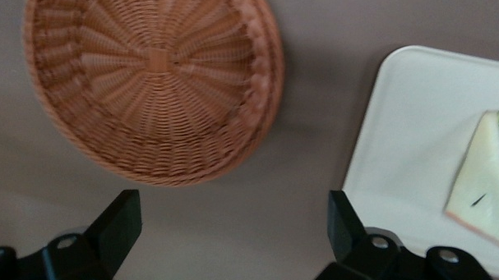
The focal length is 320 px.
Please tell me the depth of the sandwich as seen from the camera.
385 millimeters
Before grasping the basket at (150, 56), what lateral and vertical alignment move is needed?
Left by 118 millimeters / up by 59 millimeters
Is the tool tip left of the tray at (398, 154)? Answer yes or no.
Yes
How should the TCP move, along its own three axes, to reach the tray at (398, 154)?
Right by 182 millimeters / down by 60 millimeters / forward by 216 millimeters
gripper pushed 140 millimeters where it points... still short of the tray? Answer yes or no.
Yes
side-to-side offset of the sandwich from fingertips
Right by 291 millimeters
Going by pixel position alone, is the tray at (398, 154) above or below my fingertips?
Above
